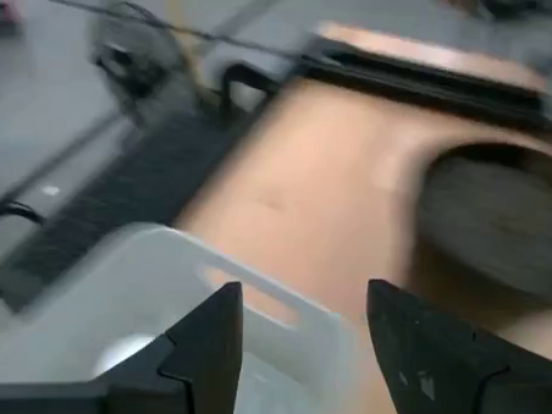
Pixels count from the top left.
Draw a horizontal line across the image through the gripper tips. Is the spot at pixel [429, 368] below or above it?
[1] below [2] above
[1] below
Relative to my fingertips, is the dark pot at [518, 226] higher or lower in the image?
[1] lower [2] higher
[2] higher
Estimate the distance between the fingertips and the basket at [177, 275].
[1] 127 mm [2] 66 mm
[1] 127 mm
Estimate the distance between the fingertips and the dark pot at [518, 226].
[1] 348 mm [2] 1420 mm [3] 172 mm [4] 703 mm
[3] 172 mm
